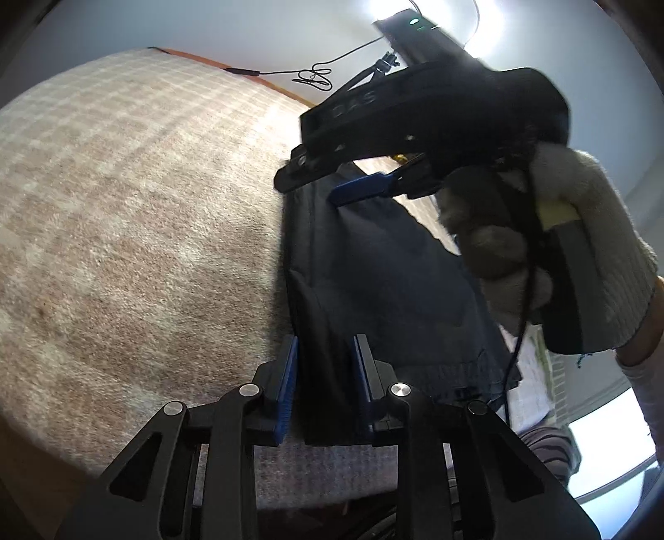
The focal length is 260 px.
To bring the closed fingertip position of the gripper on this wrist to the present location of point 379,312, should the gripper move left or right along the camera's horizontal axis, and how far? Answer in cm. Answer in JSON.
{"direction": "right", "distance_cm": 3.8}

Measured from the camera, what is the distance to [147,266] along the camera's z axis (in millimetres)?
113

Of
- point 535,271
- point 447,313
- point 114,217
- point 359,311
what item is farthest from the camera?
point 447,313

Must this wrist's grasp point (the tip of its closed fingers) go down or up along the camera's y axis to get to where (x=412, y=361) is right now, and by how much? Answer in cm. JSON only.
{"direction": "down", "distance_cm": 3.0}

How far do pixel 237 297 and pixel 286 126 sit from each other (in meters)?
0.287

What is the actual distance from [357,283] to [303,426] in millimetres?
106

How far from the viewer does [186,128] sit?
19.2 centimetres

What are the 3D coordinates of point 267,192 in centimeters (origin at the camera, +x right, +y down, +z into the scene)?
(-5.2, -7.3, 20.9)

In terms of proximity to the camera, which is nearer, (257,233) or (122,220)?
(122,220)

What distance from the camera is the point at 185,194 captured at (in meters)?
0.153

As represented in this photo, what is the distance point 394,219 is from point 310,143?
0.585 feet

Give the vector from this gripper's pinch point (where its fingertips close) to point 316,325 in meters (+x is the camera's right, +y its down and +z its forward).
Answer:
(-0.006, -0.008, 0.006)

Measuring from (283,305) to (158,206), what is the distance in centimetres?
10.6

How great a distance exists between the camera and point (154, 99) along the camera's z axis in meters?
0.187

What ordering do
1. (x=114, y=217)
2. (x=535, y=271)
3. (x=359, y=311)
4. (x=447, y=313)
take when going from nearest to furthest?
(x=535, y=271), (x=114, y=217), (x=359, y=311), (x=447, y=313)

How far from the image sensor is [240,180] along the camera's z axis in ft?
0.642

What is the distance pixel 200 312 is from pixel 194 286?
16mm

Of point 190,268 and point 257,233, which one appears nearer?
point 190,268

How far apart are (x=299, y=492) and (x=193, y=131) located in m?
0.297

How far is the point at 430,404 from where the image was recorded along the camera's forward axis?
0.069m

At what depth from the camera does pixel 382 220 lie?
245 mm

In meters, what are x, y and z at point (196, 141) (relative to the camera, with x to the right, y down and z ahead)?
(-0.121, -0.125, 0.189)

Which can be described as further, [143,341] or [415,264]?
[415,264]

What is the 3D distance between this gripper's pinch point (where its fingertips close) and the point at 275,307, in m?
0.040

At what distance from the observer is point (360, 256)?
0.658ft

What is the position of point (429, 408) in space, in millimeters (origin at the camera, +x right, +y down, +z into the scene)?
(31, 41, 66)

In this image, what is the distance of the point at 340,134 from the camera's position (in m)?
0.099
